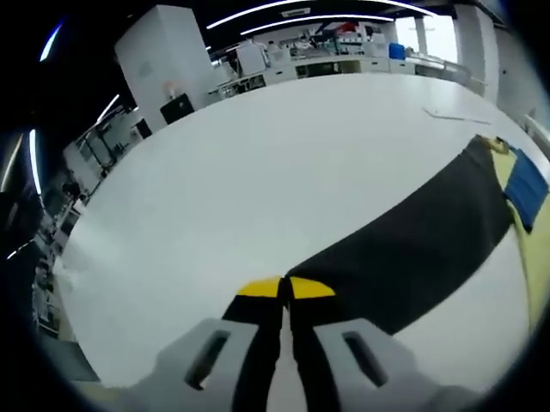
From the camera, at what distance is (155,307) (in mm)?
153

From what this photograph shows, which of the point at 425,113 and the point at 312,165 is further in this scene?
the point at 425,113

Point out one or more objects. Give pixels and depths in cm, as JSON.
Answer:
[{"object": "dark sleeve", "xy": [412, 248], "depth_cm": 13.3}]

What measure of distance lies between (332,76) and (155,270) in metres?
0.944

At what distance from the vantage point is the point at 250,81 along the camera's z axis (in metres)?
2.023

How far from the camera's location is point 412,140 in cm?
23.7

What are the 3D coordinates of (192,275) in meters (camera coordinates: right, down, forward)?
(-0.101, 0.079, 0.175)

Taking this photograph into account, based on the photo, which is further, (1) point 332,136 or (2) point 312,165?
(1) point 332,136

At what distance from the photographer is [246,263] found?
6.78 inches

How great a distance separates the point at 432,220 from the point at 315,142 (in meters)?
0.217

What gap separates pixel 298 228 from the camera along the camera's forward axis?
18.5 cm

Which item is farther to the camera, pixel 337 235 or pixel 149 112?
pixel 149 112

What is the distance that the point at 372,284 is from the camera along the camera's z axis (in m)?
0.126

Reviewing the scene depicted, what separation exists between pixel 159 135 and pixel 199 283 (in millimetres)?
1061

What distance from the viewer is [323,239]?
6.68 inches

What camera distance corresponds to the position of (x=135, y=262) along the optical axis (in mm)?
212

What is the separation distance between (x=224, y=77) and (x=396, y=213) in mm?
2240

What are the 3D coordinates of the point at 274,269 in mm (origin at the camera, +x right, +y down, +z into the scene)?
(-7, 60, 161)
